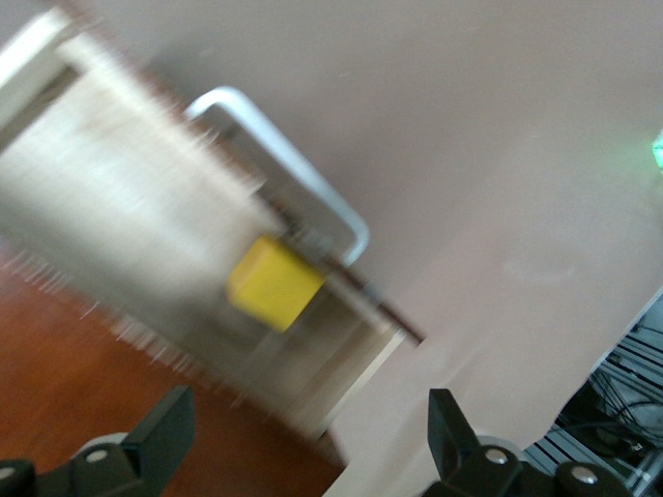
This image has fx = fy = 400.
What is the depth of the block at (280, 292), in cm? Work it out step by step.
Real size ≈ 6.7 cm
Opposite edges: (240, 261), (302, 309)
Size in the image = √((302 - 240)² + (309 - 261)²) = 78 px
Depth = focal length × real size / size in the image = 400 × 6.7 / 78 = 34.4 cm
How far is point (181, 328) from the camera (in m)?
0.35
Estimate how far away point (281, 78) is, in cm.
42.1
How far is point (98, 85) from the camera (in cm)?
28.5
